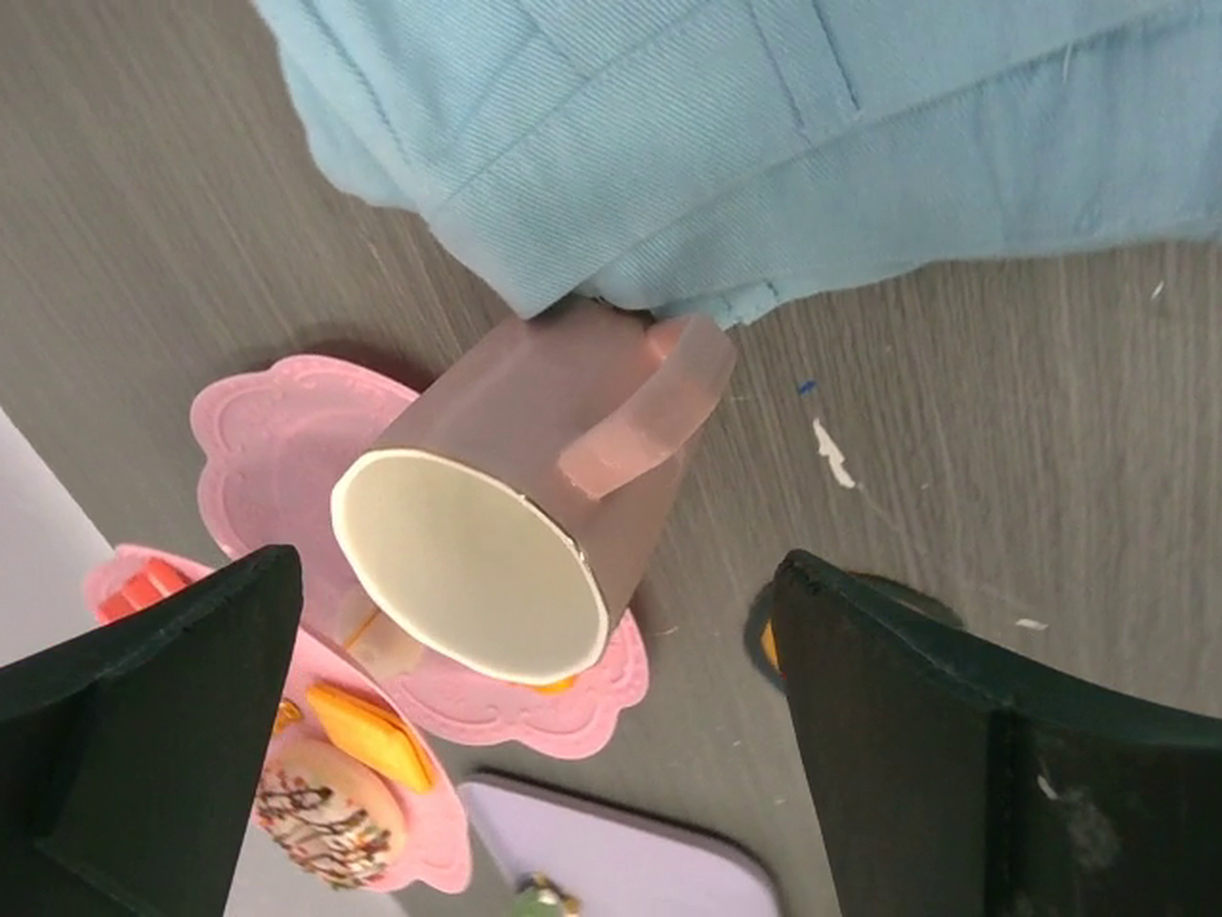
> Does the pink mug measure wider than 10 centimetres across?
No.
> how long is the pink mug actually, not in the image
11.1 centimetres.
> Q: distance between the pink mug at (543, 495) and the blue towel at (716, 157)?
9.1 centimetres.
